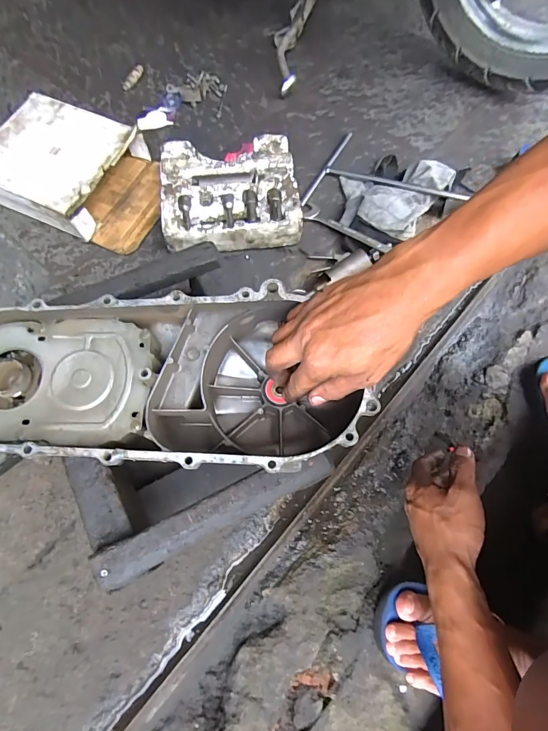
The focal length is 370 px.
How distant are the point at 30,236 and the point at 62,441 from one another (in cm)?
45.9

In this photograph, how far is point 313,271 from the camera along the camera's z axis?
617 mm

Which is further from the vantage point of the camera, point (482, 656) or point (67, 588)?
point (67, 588)

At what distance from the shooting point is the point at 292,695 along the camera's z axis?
18.65 inches

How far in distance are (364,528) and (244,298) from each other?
0.346 meters

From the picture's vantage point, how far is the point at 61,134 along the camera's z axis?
0.616 m

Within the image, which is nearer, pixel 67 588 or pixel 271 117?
pixel 67 588

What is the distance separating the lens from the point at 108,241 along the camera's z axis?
613 mm

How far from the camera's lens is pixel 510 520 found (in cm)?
55.5

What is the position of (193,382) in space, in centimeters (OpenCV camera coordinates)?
(-7.9, 1.7, 35.9)

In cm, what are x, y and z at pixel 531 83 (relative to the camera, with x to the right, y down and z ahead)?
(44.5, -48.8, 67.7)

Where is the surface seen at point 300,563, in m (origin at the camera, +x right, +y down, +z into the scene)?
(0.033, 0.256, 0.474)

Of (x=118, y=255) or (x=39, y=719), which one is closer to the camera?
(x=39, y=719)

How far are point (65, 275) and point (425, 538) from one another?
61.7 centimetres

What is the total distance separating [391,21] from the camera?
862 mm

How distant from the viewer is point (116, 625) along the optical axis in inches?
16.87

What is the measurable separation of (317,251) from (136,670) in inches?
24.51

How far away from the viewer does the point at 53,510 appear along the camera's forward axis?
1.539ft

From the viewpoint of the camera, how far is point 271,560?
1.558 feet

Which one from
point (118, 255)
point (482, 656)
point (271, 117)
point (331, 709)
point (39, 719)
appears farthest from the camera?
point (271, 117)

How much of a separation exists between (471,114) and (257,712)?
3.321ft

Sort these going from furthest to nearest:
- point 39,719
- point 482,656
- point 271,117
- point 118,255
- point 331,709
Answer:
point 271,117 > point 118,255 > point 331,709 > point 39,719 > point 482,656

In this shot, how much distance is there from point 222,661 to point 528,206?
0.557 meters
